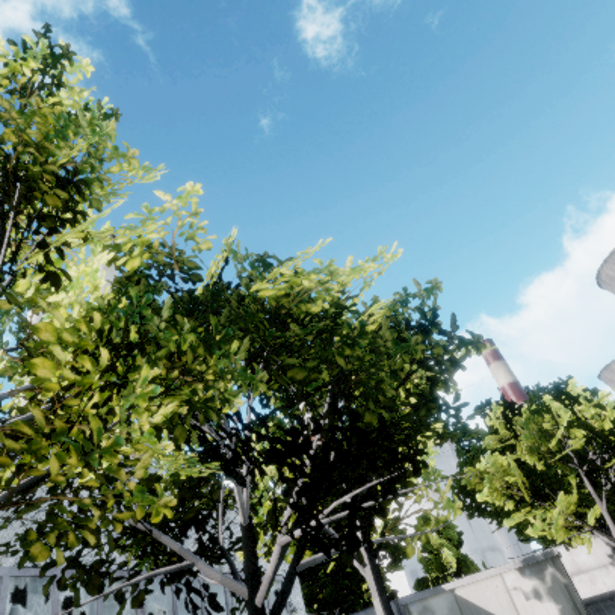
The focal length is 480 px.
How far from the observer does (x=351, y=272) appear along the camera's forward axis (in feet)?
21.5

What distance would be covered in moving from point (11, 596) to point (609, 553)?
74.9 ft

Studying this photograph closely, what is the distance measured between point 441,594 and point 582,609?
417 centimetres

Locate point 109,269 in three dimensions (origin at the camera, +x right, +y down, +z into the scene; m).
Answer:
(-15.99, -3.18, 37.41)

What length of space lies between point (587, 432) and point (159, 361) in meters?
15.6

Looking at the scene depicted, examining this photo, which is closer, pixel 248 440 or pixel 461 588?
pixel 248 440

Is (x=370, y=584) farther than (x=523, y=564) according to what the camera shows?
No

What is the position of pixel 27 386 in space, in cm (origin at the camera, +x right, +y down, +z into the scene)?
(-279, 75, 474)

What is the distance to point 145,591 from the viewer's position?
709 cm

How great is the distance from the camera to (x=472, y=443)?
73.9ft

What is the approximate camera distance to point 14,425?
3464 mm

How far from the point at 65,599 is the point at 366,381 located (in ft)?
72.8

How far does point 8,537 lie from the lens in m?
10.5

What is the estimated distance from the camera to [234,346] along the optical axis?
5.66 metres

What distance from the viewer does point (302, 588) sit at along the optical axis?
2554 centimetres

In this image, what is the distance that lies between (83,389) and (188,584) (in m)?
6.18

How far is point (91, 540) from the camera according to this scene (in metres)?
4.01

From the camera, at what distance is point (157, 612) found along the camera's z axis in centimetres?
2269

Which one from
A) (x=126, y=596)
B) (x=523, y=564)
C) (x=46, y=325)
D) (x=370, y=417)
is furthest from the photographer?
(x=126, y=596)

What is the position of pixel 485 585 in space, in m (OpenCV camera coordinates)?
(5.77, 9.03, 18.09)

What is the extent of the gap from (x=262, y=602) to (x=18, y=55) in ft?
26.1

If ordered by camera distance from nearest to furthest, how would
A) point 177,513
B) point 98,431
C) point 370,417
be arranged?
point 98,431, point 370,417, point 177,513

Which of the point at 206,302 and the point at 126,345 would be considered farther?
the point at 206,302
